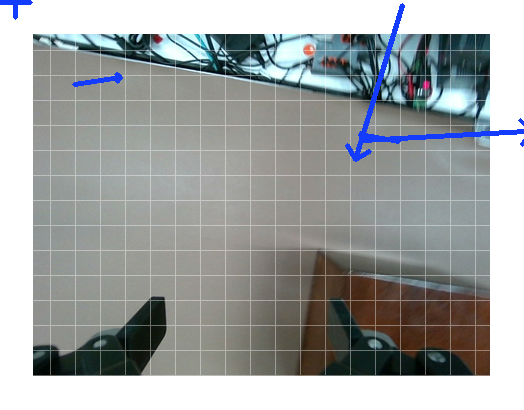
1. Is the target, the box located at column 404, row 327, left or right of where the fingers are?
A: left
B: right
B
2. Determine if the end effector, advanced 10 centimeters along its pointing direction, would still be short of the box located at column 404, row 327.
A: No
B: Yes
B
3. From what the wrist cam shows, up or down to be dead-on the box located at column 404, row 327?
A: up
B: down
B
